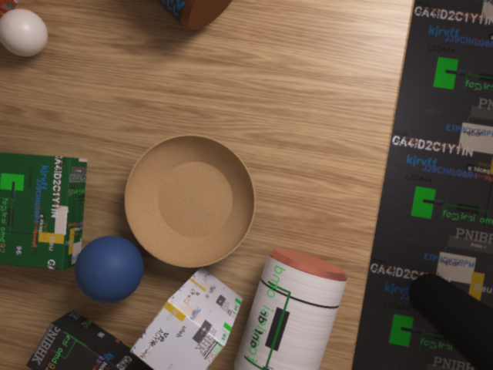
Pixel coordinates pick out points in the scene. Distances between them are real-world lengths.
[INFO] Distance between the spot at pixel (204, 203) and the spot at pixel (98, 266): 0.103 meters
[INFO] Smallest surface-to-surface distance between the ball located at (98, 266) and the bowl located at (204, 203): 0.007 meters
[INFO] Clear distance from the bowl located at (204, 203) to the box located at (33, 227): 0.048 meters
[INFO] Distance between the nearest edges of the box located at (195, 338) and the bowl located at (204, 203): 0.005 meters
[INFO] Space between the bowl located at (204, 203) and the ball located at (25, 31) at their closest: 0.136 meters
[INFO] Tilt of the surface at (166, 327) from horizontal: 0 deg
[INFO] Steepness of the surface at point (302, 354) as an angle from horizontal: 24 deg
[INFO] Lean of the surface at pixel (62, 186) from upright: 90 deg
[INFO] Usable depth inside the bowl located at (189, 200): 0.023 meters
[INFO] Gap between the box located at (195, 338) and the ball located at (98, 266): 0.032 meters
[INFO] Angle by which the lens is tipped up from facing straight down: 5 deg
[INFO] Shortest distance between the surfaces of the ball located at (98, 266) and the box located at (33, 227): 0.010 meters
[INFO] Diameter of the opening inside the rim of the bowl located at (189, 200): 0.109 meters
